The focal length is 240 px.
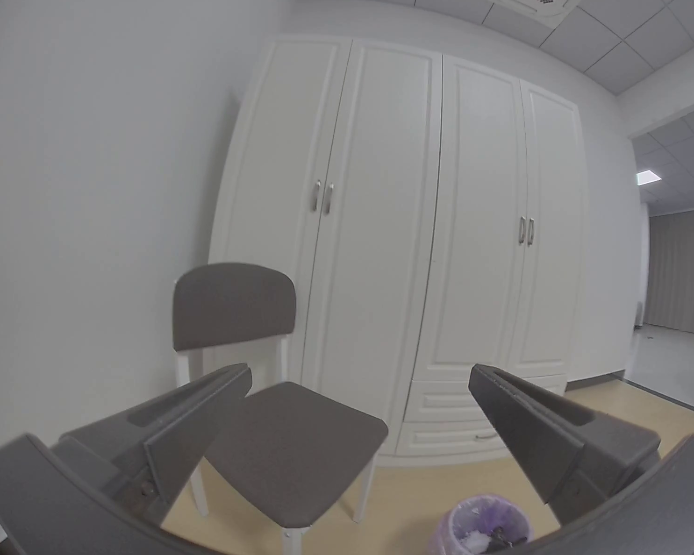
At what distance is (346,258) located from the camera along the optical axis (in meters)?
0.821

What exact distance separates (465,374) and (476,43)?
232.6cm

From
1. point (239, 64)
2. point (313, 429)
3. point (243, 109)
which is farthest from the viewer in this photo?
point (239, 64)

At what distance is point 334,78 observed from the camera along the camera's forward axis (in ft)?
2.497

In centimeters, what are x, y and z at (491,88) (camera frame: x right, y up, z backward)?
(62.7, 80.1, -74.9)

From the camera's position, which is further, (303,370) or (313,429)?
(303,370)

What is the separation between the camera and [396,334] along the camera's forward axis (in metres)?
0.841

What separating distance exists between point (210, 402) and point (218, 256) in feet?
2.870

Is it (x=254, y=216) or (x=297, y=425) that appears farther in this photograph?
(x=254, y=216)

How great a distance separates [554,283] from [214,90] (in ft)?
5.764

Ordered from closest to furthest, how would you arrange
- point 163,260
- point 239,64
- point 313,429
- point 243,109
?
1. point 313,429
2. point 243,109
3. point 163,260
4. point 239,64

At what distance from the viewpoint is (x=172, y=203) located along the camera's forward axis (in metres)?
0.819

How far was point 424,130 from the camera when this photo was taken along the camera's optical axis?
776 mm

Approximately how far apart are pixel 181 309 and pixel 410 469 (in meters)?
1.071

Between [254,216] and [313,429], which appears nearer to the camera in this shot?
[313,429]

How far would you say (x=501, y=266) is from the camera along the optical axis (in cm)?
81.5

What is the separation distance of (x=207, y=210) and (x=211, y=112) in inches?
18.80

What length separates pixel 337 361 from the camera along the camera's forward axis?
852 millimetres

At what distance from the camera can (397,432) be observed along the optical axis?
2.867 ft

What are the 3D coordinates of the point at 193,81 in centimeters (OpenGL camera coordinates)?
(-64.8, 78.0, -69.8)

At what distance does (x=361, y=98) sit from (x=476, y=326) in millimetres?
973

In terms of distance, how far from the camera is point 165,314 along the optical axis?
882mm

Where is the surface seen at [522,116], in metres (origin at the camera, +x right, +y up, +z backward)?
(0.768, 0.686, -0.756)
